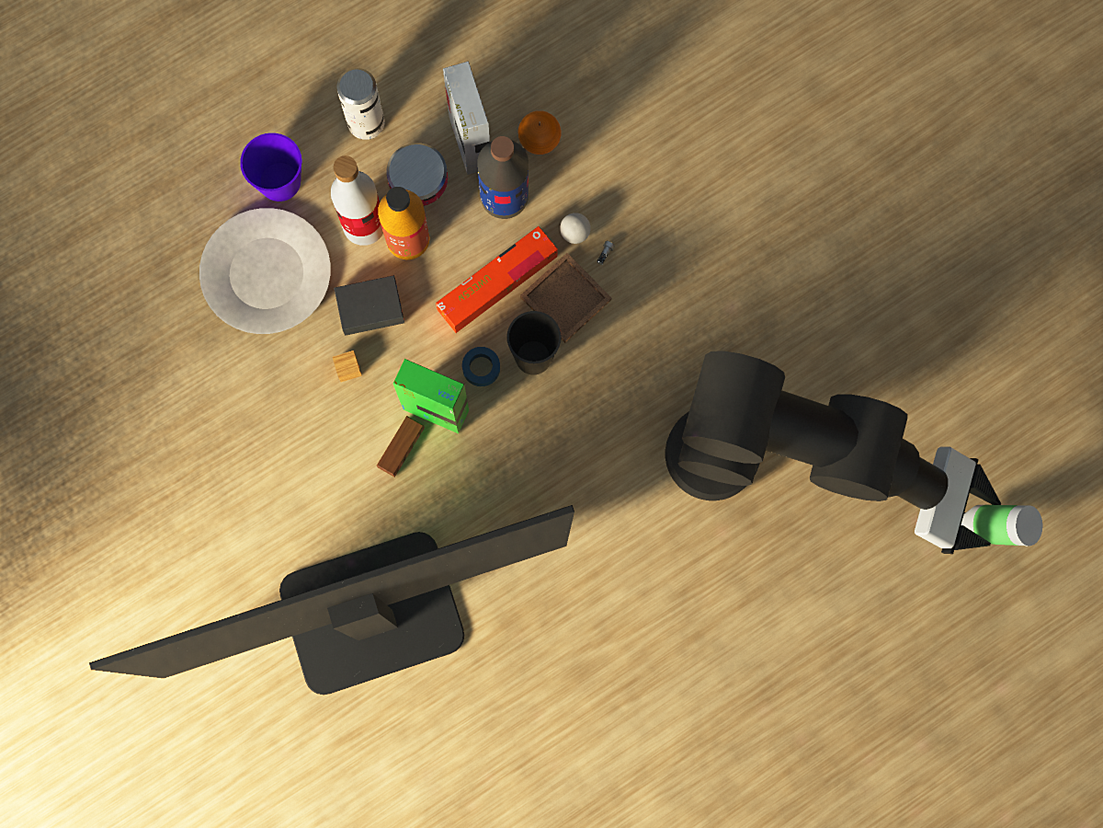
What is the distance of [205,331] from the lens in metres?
2.12

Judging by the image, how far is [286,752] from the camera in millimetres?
2012

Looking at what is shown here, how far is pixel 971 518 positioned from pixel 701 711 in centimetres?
43.8

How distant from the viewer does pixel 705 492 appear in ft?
6.74

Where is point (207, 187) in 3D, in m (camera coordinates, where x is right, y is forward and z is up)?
(-0.489, 2.165, 0.322)

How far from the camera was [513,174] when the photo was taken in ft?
6.63

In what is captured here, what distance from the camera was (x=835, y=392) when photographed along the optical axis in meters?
2.12

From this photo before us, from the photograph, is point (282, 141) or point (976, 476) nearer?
point (976, 476)

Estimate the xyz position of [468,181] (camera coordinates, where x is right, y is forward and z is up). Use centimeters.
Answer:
(-11.9, 217.3, 33.1)

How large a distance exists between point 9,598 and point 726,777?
0.99 meters

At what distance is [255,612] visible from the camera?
1.64 m

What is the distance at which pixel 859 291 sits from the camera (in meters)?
2.15

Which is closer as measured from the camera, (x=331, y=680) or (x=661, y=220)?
(x=331, y=680)

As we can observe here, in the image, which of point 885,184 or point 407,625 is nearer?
point 407,625

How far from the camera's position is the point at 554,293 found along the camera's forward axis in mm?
2139

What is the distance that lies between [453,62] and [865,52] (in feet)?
1.97

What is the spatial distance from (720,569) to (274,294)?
72.5cm
